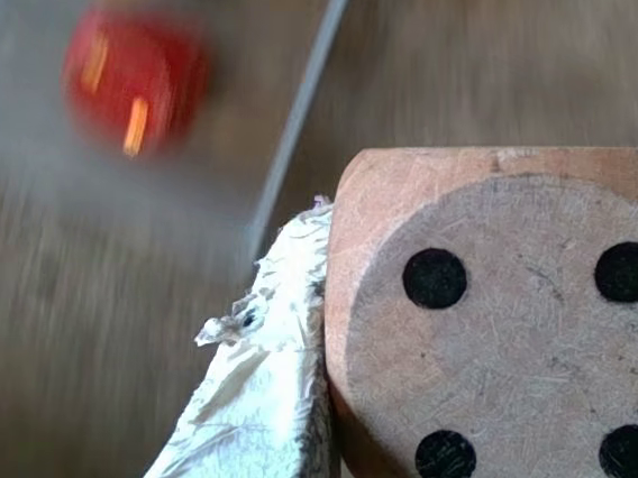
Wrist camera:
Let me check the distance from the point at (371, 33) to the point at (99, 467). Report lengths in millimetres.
365 millimetres.

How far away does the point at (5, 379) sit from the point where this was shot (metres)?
0.516 metres.

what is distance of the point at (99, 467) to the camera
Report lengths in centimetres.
53.6 centimetres.

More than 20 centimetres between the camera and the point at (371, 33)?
Yes.

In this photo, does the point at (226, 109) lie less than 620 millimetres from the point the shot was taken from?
Yes.

